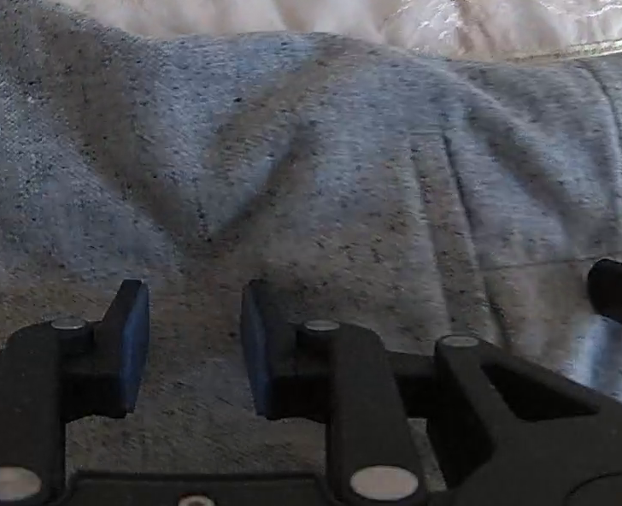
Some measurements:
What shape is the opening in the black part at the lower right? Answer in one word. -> Triangular
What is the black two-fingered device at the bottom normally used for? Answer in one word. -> Gripping
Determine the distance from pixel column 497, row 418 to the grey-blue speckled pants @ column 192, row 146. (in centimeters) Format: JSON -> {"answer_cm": 11.8}
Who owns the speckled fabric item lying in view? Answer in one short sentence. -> I can't tell from the photo who owns it.
